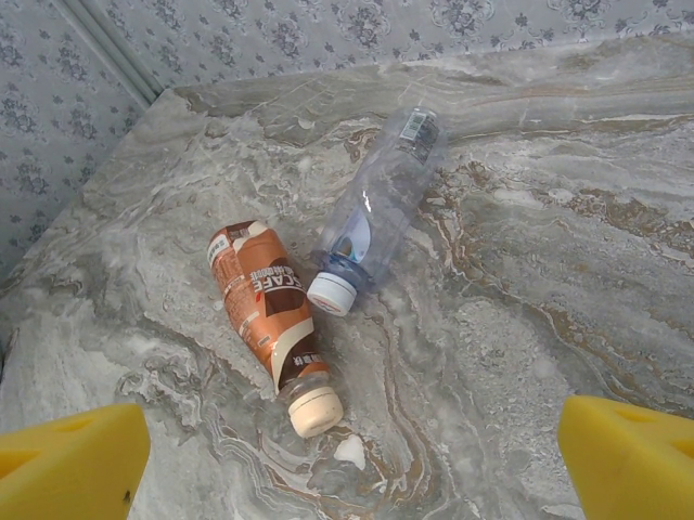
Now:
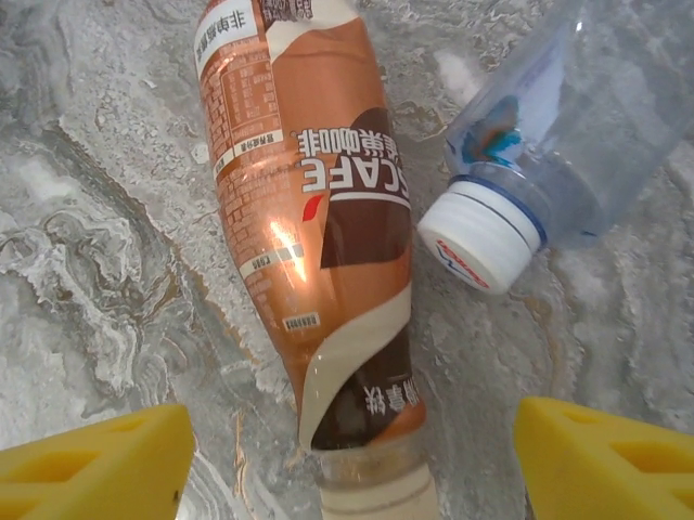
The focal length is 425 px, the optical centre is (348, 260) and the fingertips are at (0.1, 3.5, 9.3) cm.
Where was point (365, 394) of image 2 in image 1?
[293, 359]
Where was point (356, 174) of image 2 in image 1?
[273, 282]
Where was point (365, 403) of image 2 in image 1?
[294, 362]
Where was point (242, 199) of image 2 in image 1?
[234, 303]
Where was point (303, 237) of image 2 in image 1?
[257, 308]
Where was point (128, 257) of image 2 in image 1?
[189, 364]
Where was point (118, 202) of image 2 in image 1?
[180, 341]
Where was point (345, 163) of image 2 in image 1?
[268, 279]
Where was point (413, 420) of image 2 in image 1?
[317, 367]
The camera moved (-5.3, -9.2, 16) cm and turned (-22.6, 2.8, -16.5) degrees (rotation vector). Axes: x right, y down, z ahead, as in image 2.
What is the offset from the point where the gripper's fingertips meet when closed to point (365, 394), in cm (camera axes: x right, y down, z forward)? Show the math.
Same point in image 1: (293, 359)
Lens distortion: small
Without the rotation = (293, 359) rotated by (22.6, -2.8, 16.5) degrees = (270, 168)
Shift in y = 168 − 394 = -226 px
Pixels from centre = 168 − 260 = -92 px
Depth = (focal length × move down − pixels from centre × move ahead) / shift = (425 × (-9.2) − (-92) × 16) / (-226) = (-3910 − (-1472)) / (-226) = -2438 / (-226) = 10.8 cm
Right of the camera = (x − centre x) × depth / focal length = (365 − 348) × 10.8 / 425 = 0.4 cm
Down from the camera = (y − centre y) × depth / focal length = (394 − 260) × 10.8 / 425 = 3.4 cm
Offset = (right, down, depth) − fingertips = (0.4, 3.4, 10.8) − (0.1, 3.5, 9.3) = (0.3, -0.1, 1.5) cm
Between the fingers? maybe
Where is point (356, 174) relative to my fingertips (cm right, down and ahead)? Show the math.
Same point in image 1: (273, 282)
Lens distortion: small
Without the rotation = (273, 282) rotated by (22.6, -2.8, 16.5) degrees = (267, 82)
Shift in y = 82 − 174 = -92 px
Pixels from centre = 82 − 260 = -178 px
Depth = (focal length × move down − pixels from centre × move ahead) / shift = (425 × (-9.2) − (-178) × 16) / (-92) = (-3910 − (-2848)) / (-92) = -1062 / (-92) = 11.5 cm
Right of the camera = (x − centre x) × depth / focal length = (356 − 348) × 11.5 / 425 = 0.2 cm
Down from the camera = (y − centre y) × depth / focal length = (174 − 260) × 11.5 / 425 = -2.3 cm
Offset = (right, down, depth) − fingertips = (0.2, -2.3, 11.5) − (0.1, 3.5, 9.3) = (0.1, -5.8, 2.2) cm
Between the fingers? no
